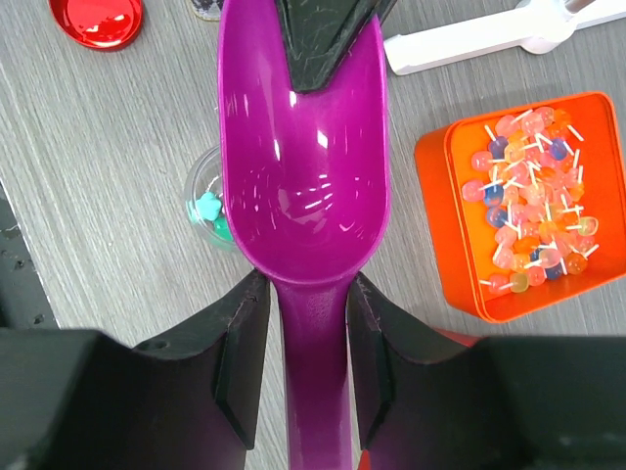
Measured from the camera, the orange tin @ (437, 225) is 14.5 inches away.
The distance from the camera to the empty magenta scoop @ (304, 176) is 6.0 inches.
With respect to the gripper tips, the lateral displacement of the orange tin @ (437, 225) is 4.7 inches to the right.
